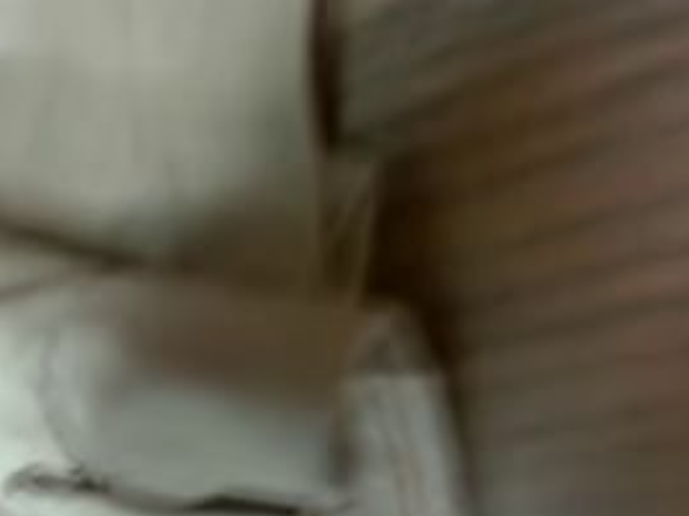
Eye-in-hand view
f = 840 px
Q1. Tell me the distance from the viewpoint to the surface at 249,6. Report lengths in mm.
A1. The camera is 158mm from the surface at 249,6.

Q2. Tell me the distance from the viewpoint to the surface at 403,248. Report lengths in mm.
A2. The camera is 166mm from the surface at 403,248.

Q3. Tell me the distance from the viewpoint to the surface at 367,99. Report lengths in mm.
A3. The camera is 160mm from the surface at 367,99.

Q4. Tell me the distance from the viewpoint to the surface at 179,174. Report lengths in mm.
A4. The camera is 166mm from the surface at 179,174.

Q5. Tell me the distance from the viewpoint to the surface at 489,50. Report lengths in mm.
A5. The camera is 156mm from the surface at 489,50.

Q6. Tell me the distance from the viewpoint to the surface at 42,251. Report lengths in mm.
A6. The camera is 163mm from the surface at 42,251.

Q7. How far off is the surface at 367,99 from the surface at 489,50? Report lengths in mm.
A7. 22mm

